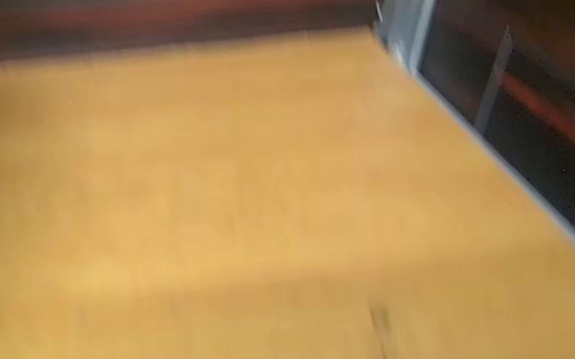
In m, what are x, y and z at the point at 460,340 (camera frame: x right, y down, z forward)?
(0.072, 0.066, 0.222)

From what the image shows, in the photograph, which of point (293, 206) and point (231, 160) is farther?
point (231, 160)

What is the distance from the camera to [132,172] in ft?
0.965

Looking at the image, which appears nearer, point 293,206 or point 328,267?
point 328,267

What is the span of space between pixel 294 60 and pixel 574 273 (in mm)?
257

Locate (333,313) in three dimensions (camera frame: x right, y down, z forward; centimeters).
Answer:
(2.0, 5.8, 22.4)

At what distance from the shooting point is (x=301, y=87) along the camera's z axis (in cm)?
39.9

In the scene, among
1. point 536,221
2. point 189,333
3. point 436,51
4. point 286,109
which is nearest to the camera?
point 189,333

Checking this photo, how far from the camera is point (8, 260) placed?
225mm

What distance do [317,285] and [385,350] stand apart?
4.2cm

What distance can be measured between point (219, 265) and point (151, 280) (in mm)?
35

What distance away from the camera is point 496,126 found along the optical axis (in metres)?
0.433

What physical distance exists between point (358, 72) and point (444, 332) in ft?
0.806

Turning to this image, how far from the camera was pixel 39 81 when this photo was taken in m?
0.378

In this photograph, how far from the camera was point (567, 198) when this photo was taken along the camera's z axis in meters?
0.376

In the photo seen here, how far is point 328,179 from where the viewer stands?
1.002 feet

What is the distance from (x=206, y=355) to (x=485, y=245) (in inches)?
6.22

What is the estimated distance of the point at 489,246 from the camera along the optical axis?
0.898 feet

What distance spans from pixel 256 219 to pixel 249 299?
56 mm

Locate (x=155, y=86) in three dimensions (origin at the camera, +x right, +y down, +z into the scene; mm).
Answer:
(-108, -70, 384)

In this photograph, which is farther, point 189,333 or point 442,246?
point 442,246

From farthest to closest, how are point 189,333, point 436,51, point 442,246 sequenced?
point 436,51 → point 442,246 → point 189,333

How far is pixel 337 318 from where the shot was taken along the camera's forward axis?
222 mm
